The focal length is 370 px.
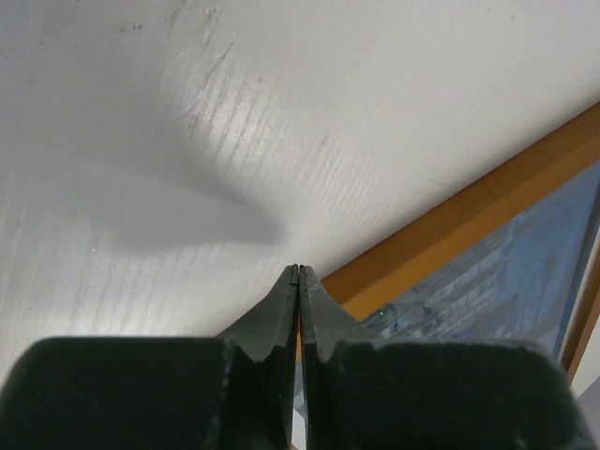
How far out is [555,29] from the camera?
17.9cm

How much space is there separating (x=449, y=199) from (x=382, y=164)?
0.180 ft

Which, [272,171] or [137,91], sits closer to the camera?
[137,91]

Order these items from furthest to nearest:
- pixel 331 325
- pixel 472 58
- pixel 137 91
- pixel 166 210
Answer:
1. pixel 472 58
2. pixel 166 210
3. pixel 137 91
4. pixel 331 325

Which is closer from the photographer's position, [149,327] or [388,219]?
[149,327]

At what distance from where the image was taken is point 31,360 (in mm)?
38

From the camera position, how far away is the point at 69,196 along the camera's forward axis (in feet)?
0.414

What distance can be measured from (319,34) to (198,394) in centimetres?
13.1

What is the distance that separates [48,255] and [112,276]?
0.87 inches

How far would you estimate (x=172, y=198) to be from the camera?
14.1cm

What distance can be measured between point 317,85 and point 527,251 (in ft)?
0.701

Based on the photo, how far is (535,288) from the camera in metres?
0.314

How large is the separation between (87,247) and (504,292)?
28.3 centimetres

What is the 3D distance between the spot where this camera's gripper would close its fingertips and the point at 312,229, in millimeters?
32

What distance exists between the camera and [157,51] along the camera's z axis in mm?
116

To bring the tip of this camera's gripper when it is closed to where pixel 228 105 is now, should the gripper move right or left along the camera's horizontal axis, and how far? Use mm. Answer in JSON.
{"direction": "left", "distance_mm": 24}

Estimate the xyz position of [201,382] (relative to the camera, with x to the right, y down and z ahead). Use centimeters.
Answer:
(-0.9, 1.4, 3.5)

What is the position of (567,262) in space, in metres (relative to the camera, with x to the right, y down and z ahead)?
(0.220, 0.026, 0.315)

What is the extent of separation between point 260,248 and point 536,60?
161 millimetres

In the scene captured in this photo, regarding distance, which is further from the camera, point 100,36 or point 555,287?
point 555,287

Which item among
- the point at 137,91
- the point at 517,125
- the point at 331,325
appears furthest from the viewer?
the point at 517,125

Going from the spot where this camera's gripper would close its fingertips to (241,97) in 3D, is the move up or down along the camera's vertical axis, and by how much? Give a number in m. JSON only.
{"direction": "up", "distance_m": 0.064}

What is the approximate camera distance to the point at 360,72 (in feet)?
0.486

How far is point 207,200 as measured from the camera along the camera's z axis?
0.481ft

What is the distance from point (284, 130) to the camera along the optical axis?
14.6 centimetres

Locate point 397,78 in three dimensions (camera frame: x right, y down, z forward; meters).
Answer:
(0.039, -0.063, 0.156)

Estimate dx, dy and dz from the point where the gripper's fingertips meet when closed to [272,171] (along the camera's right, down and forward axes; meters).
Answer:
(-0.010, -0.041, 0.002)
